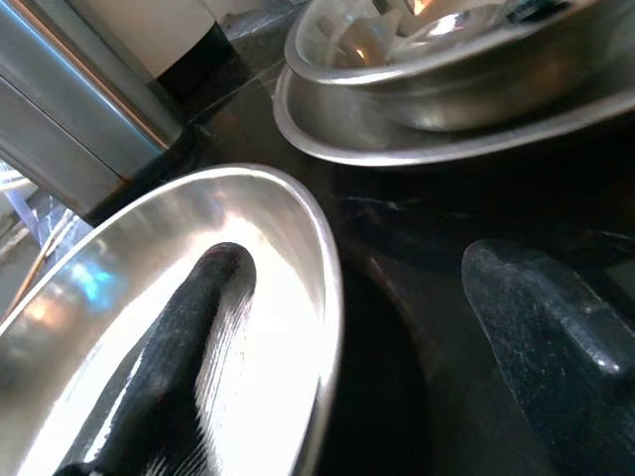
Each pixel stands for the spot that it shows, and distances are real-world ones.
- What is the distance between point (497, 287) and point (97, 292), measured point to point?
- roughly 7.6 inches
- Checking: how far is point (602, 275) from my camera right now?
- Looks like 4.0 inches.
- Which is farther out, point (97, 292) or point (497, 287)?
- Point (97, 292) is further.
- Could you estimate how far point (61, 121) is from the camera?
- Approximately 10.3 inches.
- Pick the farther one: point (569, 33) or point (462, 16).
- Point (462, 16) is the farther one.
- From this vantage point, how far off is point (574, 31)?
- Roughly 3.9 inches.
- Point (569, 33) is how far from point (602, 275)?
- About 2.5 inches apart.
